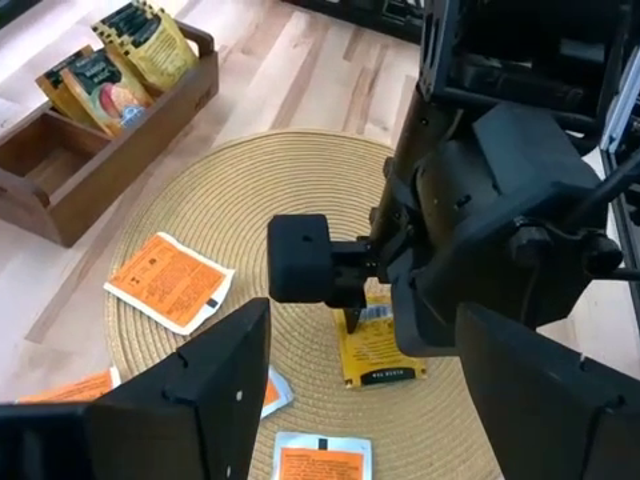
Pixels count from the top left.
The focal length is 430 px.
- What horizontal-and-vertical displacement aligns the gripper with the yellow tea packet near column 375, row 364?
- Go 23 millimeters to the right and 144 millimeters down.
- How far is the fingertip position from the orange-red packet near column 168, row 282?
- That's about 265 millimeters.
- How far does the hand have to reach forward to get level with the yellow tea packet near column 375, row 364?
- About 183 millimeters, forward only.
- Tell the distance of the fingers tips to the wooden box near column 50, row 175.
- 373 millimeters.
